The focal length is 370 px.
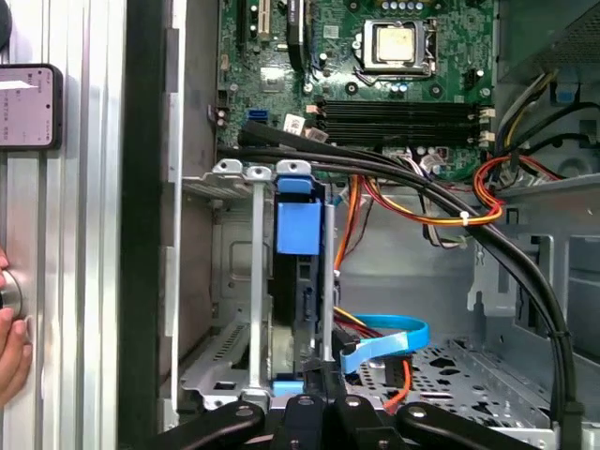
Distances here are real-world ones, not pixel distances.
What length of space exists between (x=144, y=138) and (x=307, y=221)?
0.09m

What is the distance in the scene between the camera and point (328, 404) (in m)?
0.12

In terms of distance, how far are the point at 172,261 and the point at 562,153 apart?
13.71 inches

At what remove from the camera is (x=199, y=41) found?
0.935ft

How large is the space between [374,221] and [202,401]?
0.22 meters

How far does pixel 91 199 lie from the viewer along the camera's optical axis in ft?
1.16

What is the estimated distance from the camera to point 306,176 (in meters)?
0.19

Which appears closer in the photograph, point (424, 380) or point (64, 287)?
point (424, 380)

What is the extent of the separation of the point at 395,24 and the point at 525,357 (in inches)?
11.46

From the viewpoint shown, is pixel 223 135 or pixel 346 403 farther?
pixel 223 135

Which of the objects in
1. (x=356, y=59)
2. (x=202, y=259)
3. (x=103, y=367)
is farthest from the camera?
(x=103, y=367)

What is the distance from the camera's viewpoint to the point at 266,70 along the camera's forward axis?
330 millimetres

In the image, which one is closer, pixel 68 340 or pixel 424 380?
pixel 424 380

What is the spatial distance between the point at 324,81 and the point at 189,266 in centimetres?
19.8

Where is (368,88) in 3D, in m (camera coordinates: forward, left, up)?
(0.328, -0.061, 0.125)

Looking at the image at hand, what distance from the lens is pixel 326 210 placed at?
200 mm

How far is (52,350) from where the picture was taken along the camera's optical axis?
1.168 ft

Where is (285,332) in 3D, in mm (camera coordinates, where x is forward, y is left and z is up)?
(193, 8, -54)

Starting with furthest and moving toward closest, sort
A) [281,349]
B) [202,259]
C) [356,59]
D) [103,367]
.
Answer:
1. [103,367]
2. [356,59]
3. [202,259]
4. [281,349]

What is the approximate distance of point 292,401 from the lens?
0.365 ft

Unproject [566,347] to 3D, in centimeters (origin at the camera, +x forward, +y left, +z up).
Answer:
(20.4, -14.8, -6.5)

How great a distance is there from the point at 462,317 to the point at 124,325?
0.950 ft

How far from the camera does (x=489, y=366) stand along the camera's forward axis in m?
0.29
